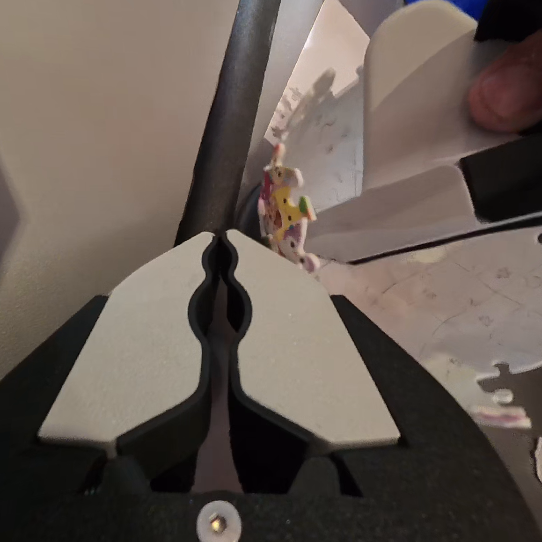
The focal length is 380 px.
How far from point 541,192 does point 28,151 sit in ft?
0.46

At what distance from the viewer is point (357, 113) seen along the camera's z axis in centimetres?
13.9

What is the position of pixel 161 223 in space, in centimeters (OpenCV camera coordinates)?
(-4.3, -1.9, 14.2)

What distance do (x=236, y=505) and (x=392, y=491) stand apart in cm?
2.4

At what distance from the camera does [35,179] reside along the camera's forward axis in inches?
4.52

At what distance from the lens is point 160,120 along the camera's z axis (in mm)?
151

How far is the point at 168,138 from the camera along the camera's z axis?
15.2 cm

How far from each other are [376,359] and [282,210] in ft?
0.19

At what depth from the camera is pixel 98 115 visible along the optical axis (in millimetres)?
133

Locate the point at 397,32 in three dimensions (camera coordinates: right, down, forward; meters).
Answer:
(0.031, -0.060, 0.099)

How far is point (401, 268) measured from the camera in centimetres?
18.2

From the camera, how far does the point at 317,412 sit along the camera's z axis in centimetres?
7.0

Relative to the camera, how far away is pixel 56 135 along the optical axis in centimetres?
12.2

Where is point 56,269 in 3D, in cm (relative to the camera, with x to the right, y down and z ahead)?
(-7.0, -0.1, 11.4)

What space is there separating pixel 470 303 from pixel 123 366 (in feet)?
0.49

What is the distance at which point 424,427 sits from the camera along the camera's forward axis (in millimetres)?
70
